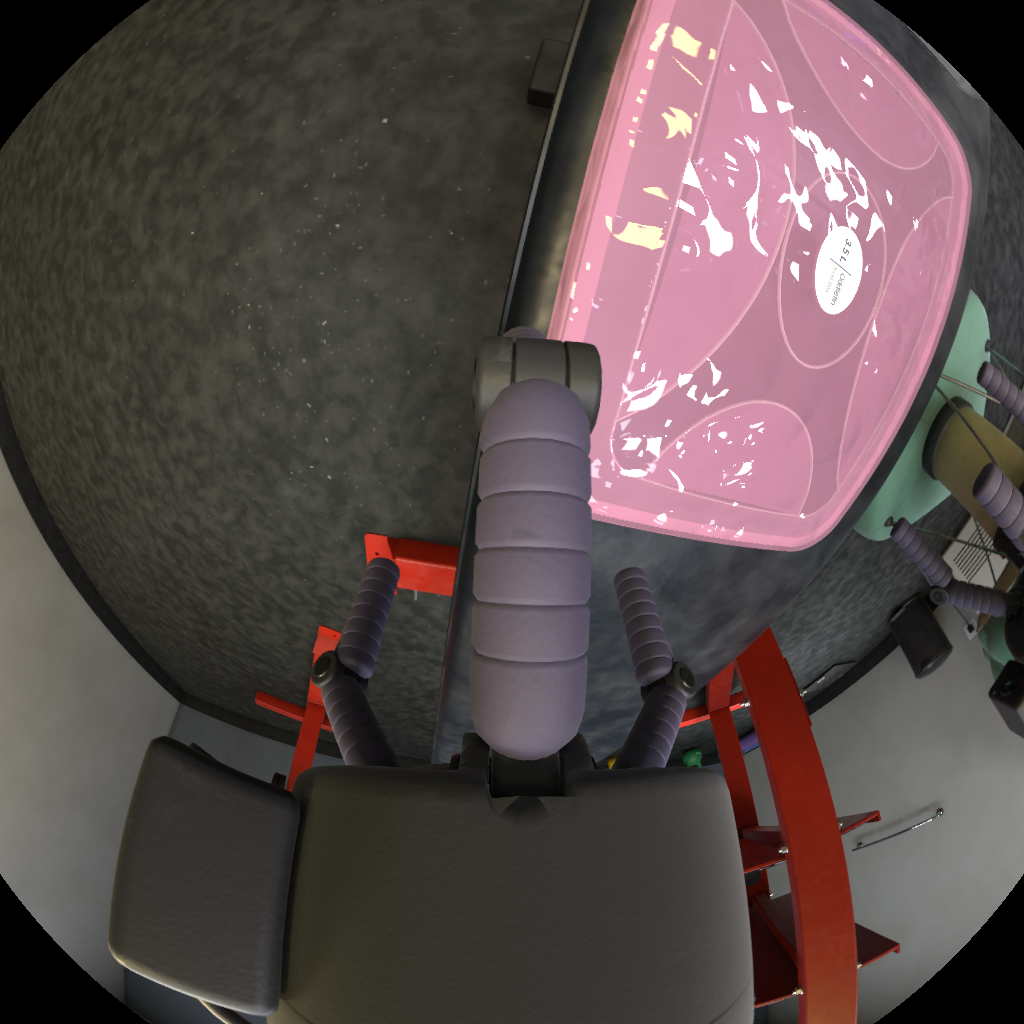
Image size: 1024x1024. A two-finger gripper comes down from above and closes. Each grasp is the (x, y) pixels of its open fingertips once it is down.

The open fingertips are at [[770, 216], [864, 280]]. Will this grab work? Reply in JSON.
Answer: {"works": true}

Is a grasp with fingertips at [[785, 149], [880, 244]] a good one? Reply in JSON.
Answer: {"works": false, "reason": "misses"}

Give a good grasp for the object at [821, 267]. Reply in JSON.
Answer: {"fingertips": [[784, 311], [849, 223]]}

